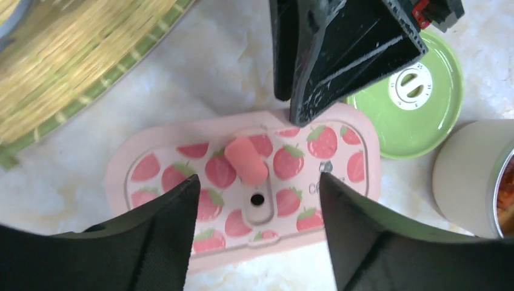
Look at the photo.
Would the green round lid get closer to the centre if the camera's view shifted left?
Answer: no
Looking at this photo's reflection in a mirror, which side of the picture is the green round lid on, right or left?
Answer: left
